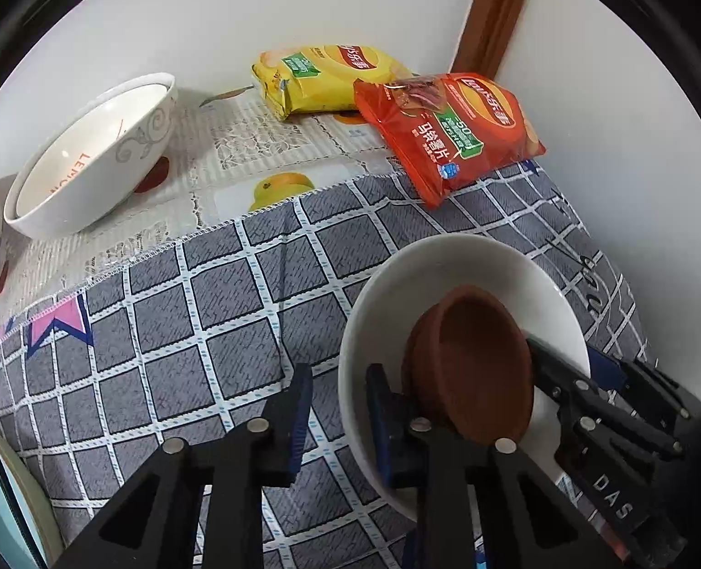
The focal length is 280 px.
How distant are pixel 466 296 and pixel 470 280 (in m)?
0.023

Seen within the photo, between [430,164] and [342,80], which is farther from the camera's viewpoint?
[342,80]

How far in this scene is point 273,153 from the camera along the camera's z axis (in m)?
0.207

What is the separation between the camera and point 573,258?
192mm

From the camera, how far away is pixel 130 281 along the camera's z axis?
0.138 m

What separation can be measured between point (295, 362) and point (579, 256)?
9.98 inches

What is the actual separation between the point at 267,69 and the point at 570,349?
12.66 inches

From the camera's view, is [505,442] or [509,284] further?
[509,284]

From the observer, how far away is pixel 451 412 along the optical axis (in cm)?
8.4

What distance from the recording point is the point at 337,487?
4.34 inches

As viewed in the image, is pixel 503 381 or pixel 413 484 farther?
pixel 503 381

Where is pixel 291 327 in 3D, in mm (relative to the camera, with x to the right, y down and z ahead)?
(-31, 22, 144)

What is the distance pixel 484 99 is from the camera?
189mm

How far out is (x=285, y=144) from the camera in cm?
21.4

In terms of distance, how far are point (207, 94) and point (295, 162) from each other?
194 millimetres

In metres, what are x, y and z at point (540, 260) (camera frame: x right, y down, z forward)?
(0.149, -0.021, 0.184)

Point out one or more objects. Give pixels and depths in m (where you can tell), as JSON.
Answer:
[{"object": "yellow chip bag", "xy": [326, 75], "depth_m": 0.203}, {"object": "red chip bag", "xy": [449, 130], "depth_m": 0.173}, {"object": "brown clay dish", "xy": [476, 362], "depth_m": 0.106}, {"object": "patterned white bowl", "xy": [93, 152]}]

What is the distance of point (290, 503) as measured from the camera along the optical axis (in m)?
0.103
